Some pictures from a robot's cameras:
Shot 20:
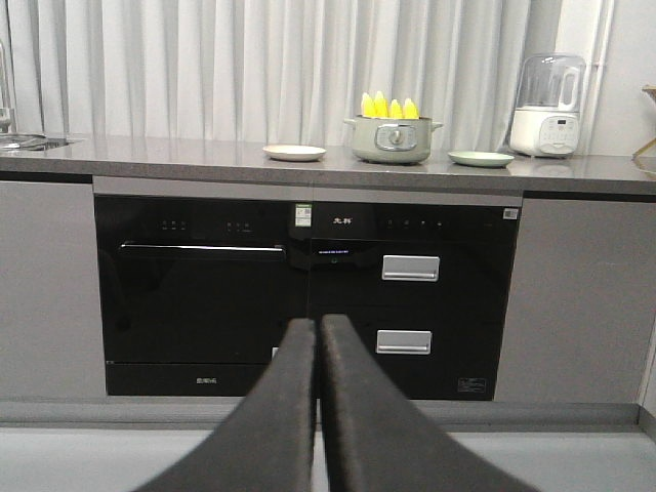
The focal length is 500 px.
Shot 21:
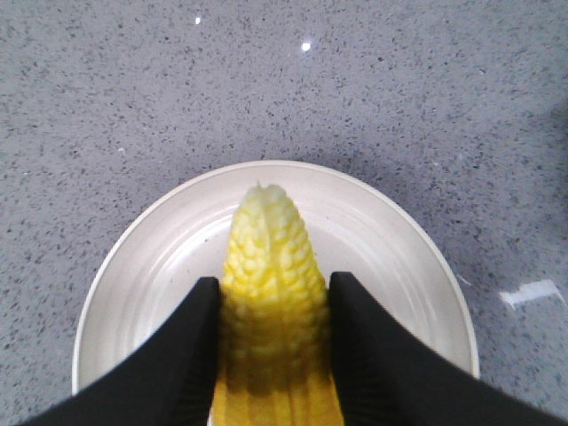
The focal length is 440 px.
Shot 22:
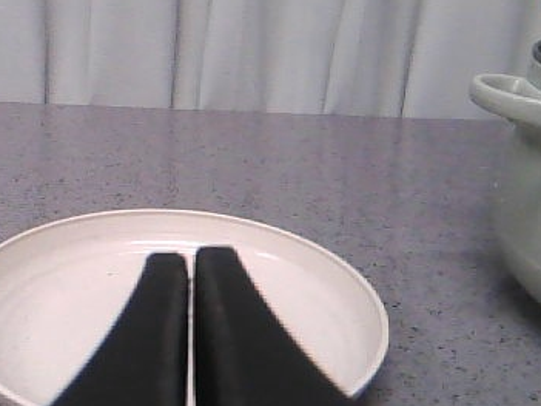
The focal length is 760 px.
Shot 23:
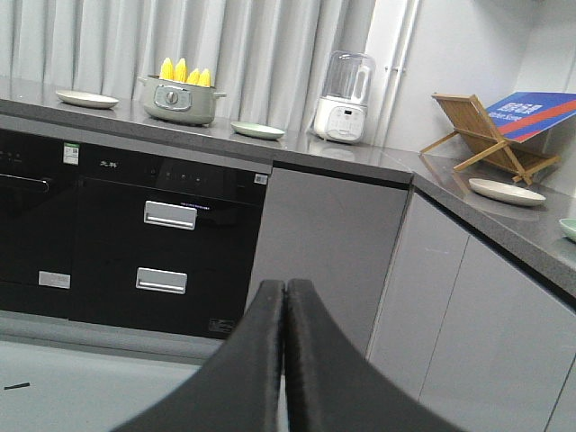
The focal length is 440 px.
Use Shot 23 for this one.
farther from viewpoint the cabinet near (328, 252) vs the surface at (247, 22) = surface at (247, 22)
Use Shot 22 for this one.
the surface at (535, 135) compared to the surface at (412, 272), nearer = surface at (535, 135)
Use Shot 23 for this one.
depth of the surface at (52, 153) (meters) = 1.39
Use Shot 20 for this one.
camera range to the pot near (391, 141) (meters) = 1.45
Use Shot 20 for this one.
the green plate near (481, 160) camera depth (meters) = 1.51
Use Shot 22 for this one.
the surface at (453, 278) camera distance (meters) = 0.47
